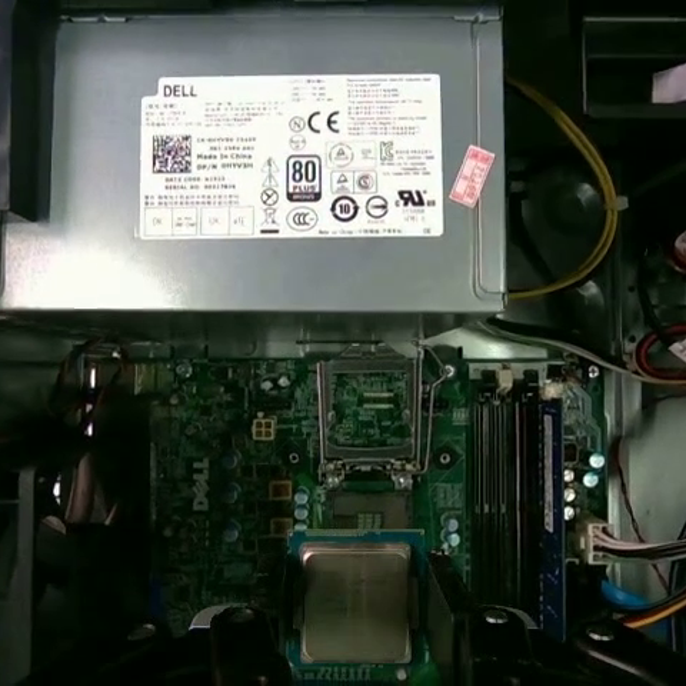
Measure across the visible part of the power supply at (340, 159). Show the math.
True size ~ 11.6 cm
Edges: (54, 158), (504, 161)
Apparent size = sqrt((504 - 54)**2 + (161 - 158)**2) = 450 px
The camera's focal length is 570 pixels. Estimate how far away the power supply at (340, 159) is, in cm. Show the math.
Distance from the camera = focal length * true size / apparent size = 570 * 11.6 / 450 = 14.7 cm
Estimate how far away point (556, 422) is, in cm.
25.6
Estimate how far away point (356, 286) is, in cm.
14.4
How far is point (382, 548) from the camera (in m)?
0.151
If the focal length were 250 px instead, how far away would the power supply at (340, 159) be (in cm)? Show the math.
Distance from the camera = focal length * true size / apparent size = 250 * 11.6 / 450 = 6.4 cm
